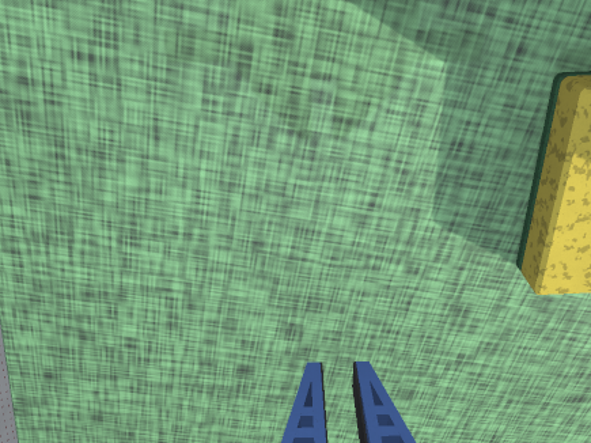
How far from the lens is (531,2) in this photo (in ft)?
0.664

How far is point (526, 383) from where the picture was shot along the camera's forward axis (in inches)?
12.23

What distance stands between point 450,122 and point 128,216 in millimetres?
163

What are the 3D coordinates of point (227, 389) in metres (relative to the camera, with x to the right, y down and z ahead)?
(-0.042, 0.105, 0.313)

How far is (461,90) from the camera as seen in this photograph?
22.0cm

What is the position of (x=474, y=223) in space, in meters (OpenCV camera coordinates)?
(0.092, 0.001, 0.254)

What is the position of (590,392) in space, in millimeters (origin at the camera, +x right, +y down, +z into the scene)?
(189, 109, 314)

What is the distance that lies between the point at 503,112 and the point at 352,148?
2.76 inches

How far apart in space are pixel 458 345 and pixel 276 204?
0.143 m

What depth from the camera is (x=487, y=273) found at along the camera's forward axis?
0.883 feet

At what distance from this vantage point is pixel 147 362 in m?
0.301

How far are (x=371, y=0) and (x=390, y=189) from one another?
3.40 inches

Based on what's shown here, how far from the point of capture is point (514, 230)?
0.838ft

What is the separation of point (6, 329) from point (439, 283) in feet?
0.811

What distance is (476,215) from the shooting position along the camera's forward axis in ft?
0.824

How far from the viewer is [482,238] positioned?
258 millimetres

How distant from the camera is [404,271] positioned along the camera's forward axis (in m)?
0.268
